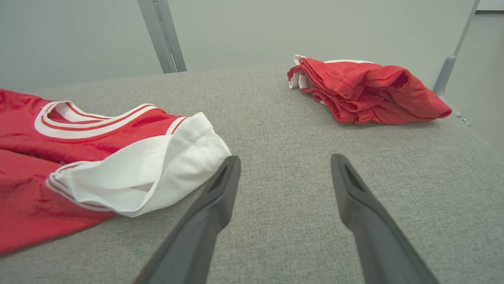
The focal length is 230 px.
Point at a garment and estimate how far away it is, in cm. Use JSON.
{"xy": [370, 92], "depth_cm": 25.7}
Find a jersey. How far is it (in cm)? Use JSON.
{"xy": [42, 135], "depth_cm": 22.7}
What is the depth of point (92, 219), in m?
0.182
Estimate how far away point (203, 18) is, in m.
0.602
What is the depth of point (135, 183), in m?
0.162
